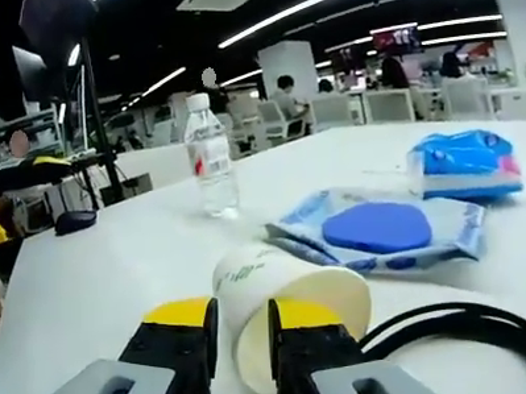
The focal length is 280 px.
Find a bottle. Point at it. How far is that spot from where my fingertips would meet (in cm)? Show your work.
Where the fingertips would meet: pixel (262, 288), depth ≈ 12.8 cm
Bottle: pixel (204, 137), depth ≈ 38.6 cm
Ahead = object depth - fingertip depth = 38.6 - 12.8 = 25.8 cm
Right of the fingertips ≈ -5.9 cm
Down from the fingertips ≈ -10.6 cm
Straight-line distance = sqrt(ahead^2 + right^2 + down^2) = sqrt(25.8^2 + (-5.9)^2 + (-10.6)^2) = 28.5 cm
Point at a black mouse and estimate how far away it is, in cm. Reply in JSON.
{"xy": [70, 222], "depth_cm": 47.7}
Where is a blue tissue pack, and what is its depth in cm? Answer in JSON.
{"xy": [471, 164], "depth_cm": 22.4}
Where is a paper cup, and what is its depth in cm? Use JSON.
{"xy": [257, 274], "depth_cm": 12.5}
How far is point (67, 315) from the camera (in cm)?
21.4
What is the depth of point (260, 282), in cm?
11.7
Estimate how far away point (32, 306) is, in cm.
23.1
